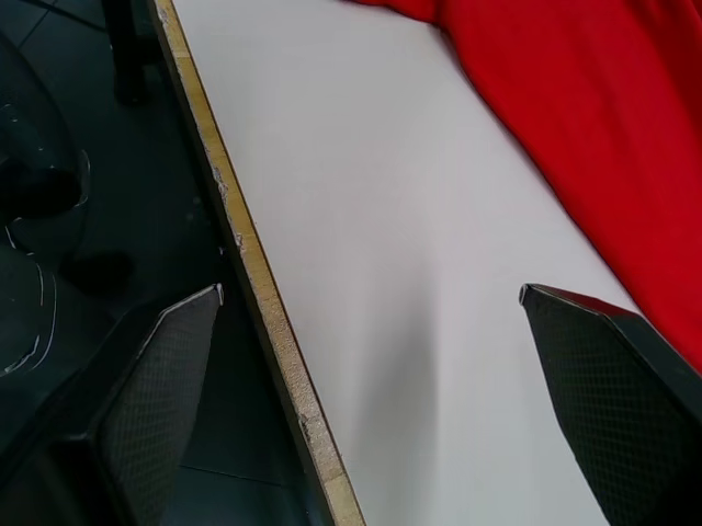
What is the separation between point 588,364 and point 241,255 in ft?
0.321

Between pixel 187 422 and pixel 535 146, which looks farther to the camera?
pixel 535 146

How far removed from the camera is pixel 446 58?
191mm

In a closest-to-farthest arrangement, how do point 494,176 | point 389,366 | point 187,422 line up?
point 187,422, point 389,366, point 494,176

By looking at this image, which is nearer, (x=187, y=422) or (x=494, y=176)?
(x=187, y=422)

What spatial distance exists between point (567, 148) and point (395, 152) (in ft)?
0.266

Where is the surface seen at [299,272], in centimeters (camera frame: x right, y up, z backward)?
(-1.6, -0.4, -13.2)

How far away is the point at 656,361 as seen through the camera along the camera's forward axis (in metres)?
0.063

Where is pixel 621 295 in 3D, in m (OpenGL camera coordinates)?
(0.103, -0.014, -0.163)

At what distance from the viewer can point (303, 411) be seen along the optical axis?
11.8 centimetres

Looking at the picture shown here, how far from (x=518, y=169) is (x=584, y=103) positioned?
0.196 ft

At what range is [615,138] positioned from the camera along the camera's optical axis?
198mm

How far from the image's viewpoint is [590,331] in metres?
0.075

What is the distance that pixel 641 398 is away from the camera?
0.207 feet

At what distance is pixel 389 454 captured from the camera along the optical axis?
116 mm

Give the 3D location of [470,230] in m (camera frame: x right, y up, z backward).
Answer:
(0.043, 0.010, -0.156)

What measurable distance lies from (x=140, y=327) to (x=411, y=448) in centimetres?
8.0

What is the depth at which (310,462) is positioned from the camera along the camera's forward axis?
114mm

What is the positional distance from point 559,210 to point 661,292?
2.04 inches

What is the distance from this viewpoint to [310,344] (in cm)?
12.4

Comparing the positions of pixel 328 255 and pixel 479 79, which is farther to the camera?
pixel 479 79

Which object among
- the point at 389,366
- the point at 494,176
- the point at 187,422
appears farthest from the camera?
the point at 494,176
